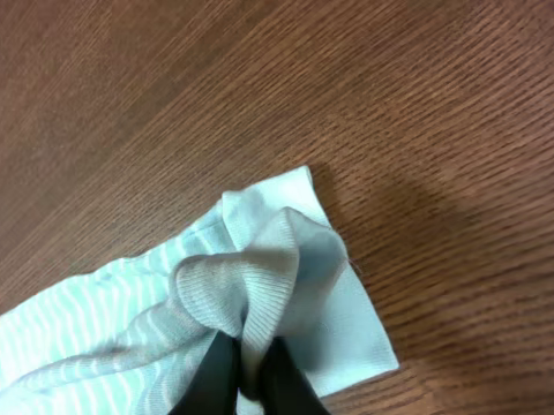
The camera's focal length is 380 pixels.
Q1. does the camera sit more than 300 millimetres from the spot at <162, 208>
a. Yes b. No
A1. b.

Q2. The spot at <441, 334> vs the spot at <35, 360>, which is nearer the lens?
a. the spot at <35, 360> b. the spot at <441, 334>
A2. b.

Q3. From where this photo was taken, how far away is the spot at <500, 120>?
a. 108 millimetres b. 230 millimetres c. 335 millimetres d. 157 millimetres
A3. a.

